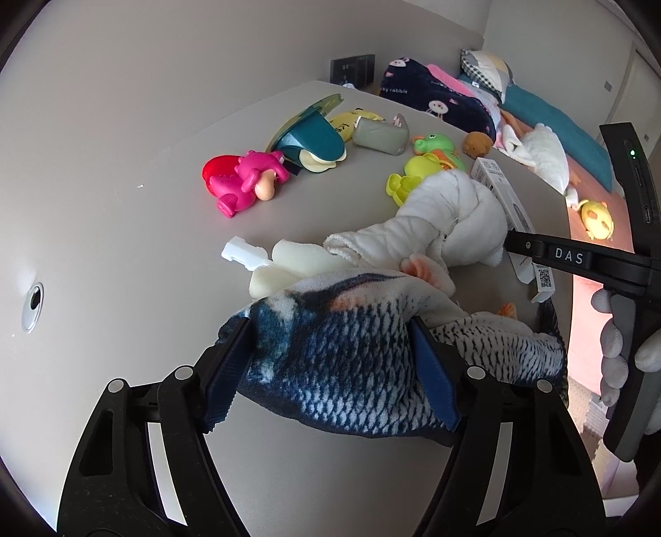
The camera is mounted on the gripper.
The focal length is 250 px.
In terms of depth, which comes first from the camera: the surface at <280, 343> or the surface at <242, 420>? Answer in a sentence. The surface at <280, 343> is closer to the camera.
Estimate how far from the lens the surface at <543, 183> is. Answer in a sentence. I'd estimate 10.8 inches.
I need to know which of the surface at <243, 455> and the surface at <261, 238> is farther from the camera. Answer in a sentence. It's the surface at <261, 238>.
